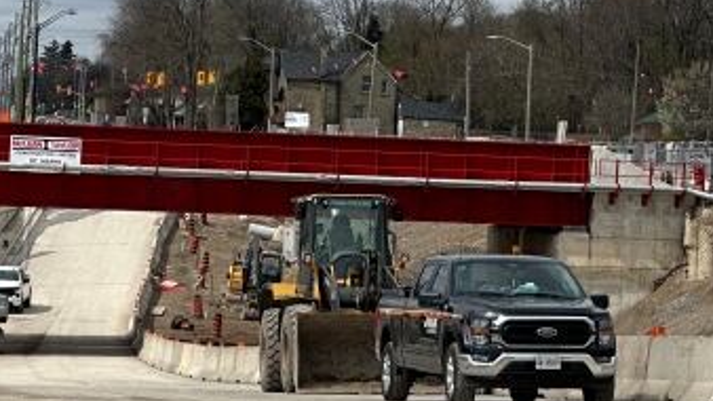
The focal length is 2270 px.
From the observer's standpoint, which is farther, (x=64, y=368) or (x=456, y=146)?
(x=456, y=146)

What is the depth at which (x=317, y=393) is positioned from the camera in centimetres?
3518

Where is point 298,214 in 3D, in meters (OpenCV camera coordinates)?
(-1.11, 0.26, 43.54)

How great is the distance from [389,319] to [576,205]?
4496 cm

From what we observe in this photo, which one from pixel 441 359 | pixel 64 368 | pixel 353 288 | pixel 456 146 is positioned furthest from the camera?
pixel 456 146

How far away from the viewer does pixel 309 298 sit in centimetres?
4093

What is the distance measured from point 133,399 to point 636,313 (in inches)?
1774

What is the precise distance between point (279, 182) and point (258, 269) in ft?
25.8

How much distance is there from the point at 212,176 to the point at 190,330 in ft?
18.3

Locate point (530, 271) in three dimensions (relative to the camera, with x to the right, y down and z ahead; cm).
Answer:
(219, 89, 2848)

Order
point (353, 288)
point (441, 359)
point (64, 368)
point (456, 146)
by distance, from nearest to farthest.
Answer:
point (441, 359) < point (353, 288) < point (64, 368) < point (456, 146)

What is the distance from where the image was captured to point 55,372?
5990 cm

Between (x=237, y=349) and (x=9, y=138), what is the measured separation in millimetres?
20008

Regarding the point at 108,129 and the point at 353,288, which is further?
the point at 108,129

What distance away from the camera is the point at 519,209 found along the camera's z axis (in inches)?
2951

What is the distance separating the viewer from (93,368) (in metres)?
63.8

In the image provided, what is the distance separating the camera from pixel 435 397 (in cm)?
3244

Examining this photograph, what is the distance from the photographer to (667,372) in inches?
1213

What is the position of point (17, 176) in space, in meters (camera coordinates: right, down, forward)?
(-10.66, -0.77, 72.29)

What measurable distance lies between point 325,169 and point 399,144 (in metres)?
2.63

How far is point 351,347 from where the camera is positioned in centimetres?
3557

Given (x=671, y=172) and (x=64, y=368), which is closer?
(x=64, y=368)

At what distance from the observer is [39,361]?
66689 mm
